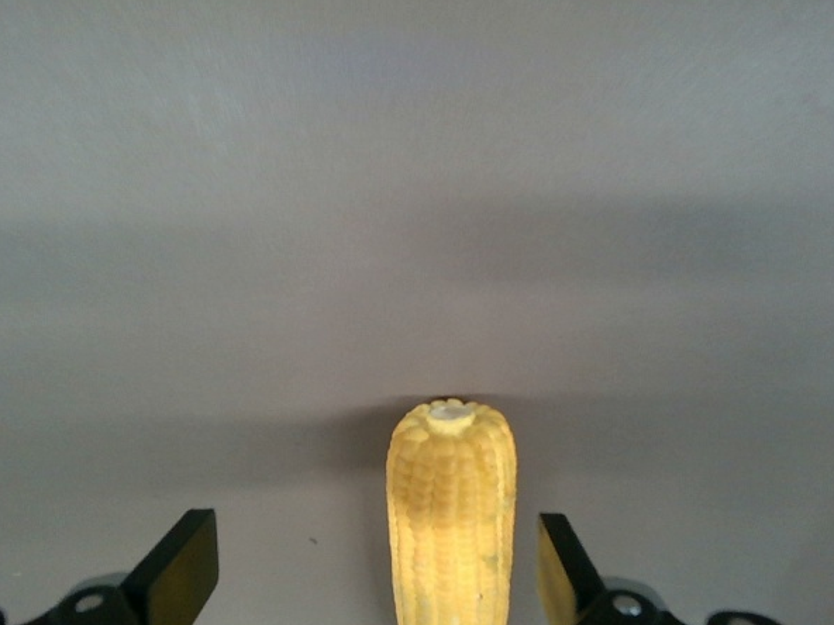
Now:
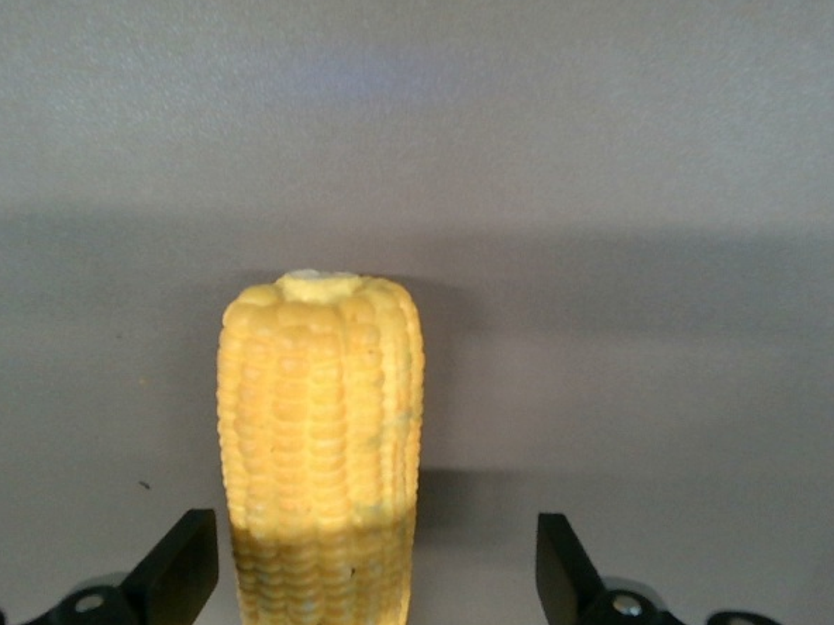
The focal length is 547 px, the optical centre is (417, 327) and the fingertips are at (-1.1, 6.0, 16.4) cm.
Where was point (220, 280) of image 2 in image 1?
[374, 403]
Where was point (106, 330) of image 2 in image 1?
[288, 441]
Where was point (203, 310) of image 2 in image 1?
[361, 423]
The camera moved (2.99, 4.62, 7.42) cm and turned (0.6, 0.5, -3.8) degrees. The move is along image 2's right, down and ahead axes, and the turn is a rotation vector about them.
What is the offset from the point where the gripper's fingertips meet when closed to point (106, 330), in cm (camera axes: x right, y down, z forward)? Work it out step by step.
Same point in image 1: (288, 441)
Lens distortion: small
Corrected for the turn = (288, 441) rotated by (-0.6, -0.5, 3.8) degrees = (275, 438)
Disparity in x = 275 - 106 = 169 px
Pixels from centre = 275 - 417 = -142 px
Depth = (focal length * move right - pixels from centre * move ahead) / disparity = (547 * 2.99 - (-142) * 7.42) / 169 = (1635.53 - (-1053.64)) / 169 = 2689.17 / 169 = 15.9 cm
Right of the camera = (x - centre x) * depth / focal length = (106 - 417) * 15.9 / 547 = -9.0 cm
Down from the camera = (y - centre y) * depth / focal length = (330 - 327) * 15.9 / 547 = 0.1 cm
Offset = (right, down, depth) - fingertips = (-9.0, 0.1, 15.9) - (-1.1, 6.0, 16.4) = (-7.9, -5.9, -0.5) cm
Between the fingers? no
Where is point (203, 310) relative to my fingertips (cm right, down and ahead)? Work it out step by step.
Same point in image 1: (361, 423)
Lens distortion: small
Corrected for the turn = (361, 423) rotated by (-0.6, -0.5, 3.8) degrees = (350, 425)
Disparity in x = 350 - 203 = 147 px
Pixels from centre = 350 - 417 = -67 px
Depth = (focal length * move right - pixels from centre * move ahead) / disparity = (547 * 2.99 - (-67) * 7.42) / 147 = (1635.53 - (-497.14)) / 147 = 2132.67 / 147 = 14.5 cm
Right of the camera = (x - centre x) * depth / focal length = (203 - 417) * 14.5 / 547 = -5.7 cm
Down from the camera = (y - centre y) * depth / focal length = (310 - 327) * 14.5 / 547 = -0.5 cm
Offset = (right, down, depth) - fingertips = (-5.7, -0.5, 14.5) - (-1.1, 6.0, 16.4) = (-4.6, -6.5, -1.9) cm
Between the fingers? no
